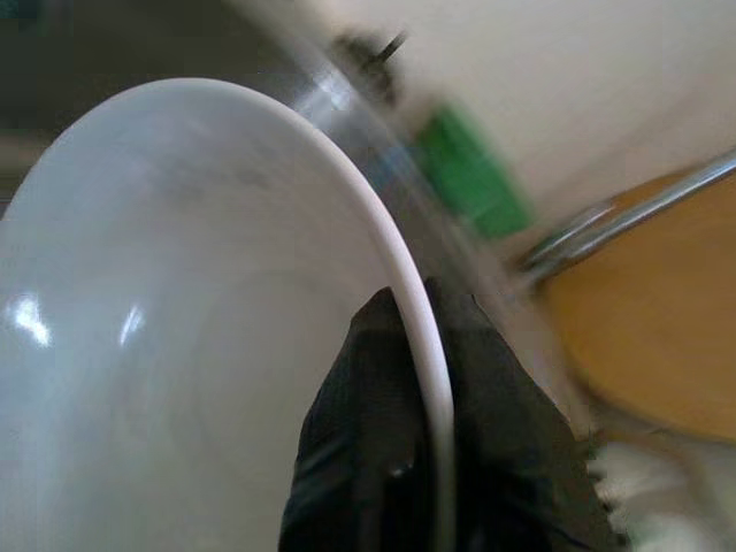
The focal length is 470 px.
Q1. Report the depth value at the point at (35, 200).
A1. 12.5cm.

Q2. The large white round plate at (173, 335) from the point at (173, 507), distance?
A2. 5.0cm.

Q3. I want to know how far the large white round plate at (173, 335) is from the camera.
A3. 14.2cm.

Q4. Tell me how far into the scene the point at (214, 258) sits, measured from the camera.
A4. 13.5cm.

Q5. Not the pixel distance, the real one: how far is the point at (217, 405) from the point at (35, 200)?
A5. 7.5cm.

